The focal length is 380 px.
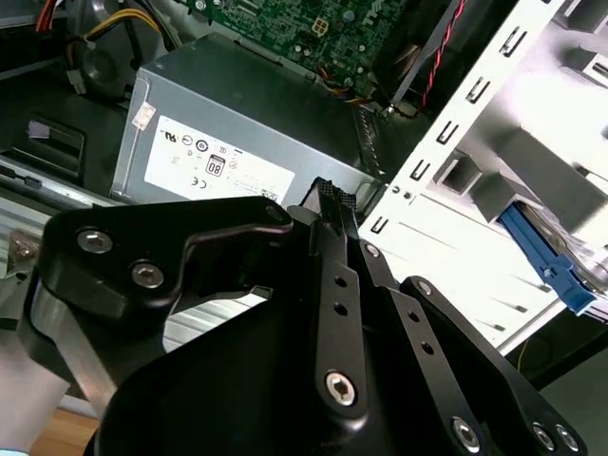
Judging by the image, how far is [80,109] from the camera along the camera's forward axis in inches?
12.29

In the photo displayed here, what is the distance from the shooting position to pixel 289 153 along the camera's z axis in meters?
0.20

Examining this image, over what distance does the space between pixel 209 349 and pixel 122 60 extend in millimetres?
332

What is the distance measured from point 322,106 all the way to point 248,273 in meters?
0.20

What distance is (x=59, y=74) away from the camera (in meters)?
0.32

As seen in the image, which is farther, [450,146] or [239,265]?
[450,146]

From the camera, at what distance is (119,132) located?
31.2cm

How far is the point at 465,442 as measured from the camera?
0.205ft

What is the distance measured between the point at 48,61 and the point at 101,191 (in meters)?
0.16

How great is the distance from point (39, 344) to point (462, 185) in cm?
33.3

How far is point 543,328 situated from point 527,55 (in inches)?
64.97

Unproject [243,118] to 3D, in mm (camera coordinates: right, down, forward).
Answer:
(-30, -56, 194)

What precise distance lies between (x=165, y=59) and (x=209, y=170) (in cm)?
6.5

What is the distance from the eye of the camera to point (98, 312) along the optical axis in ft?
0.22

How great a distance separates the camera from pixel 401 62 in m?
0.23

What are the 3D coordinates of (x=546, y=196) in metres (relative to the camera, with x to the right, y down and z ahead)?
(0.181, -0.022, 0.276)

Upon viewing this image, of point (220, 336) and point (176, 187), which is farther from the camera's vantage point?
point (176, 187)

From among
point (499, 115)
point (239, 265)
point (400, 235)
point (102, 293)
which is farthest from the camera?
point (400, 235)

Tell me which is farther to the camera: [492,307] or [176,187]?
[492,307]

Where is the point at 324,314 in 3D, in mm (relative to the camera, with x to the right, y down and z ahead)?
(5, 19, 78)

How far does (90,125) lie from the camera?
11.83 inches

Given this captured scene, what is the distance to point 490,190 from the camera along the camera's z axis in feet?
1.20

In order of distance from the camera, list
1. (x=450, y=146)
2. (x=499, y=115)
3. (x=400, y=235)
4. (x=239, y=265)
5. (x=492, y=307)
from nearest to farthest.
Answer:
1. (x=239, y=265)
2. (x=450, y=146)
3. (x=499, y=115)
4. (x=400, y=235)
5. (x=492, y=307)
